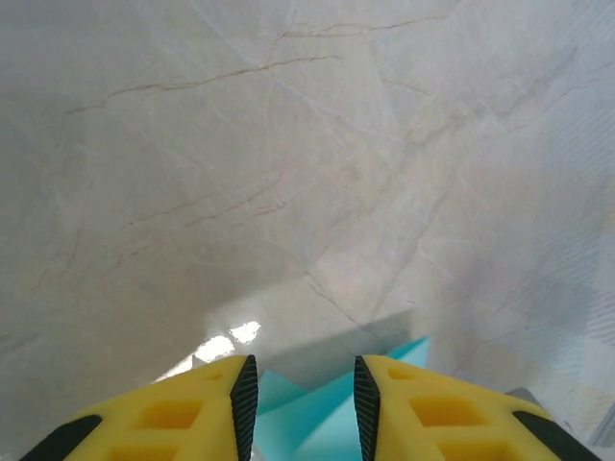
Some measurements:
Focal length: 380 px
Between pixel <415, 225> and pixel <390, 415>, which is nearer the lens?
Pixel <390, 415> is closer to the camera.

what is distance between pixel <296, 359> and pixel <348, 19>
The distance is about 10.6 centimeters.

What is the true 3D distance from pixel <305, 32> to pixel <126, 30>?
It comes to 4.7 centimeters.

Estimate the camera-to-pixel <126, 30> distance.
Maybe 7.7 centimeters.

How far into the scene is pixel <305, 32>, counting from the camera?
That's 10.2 centimeters.

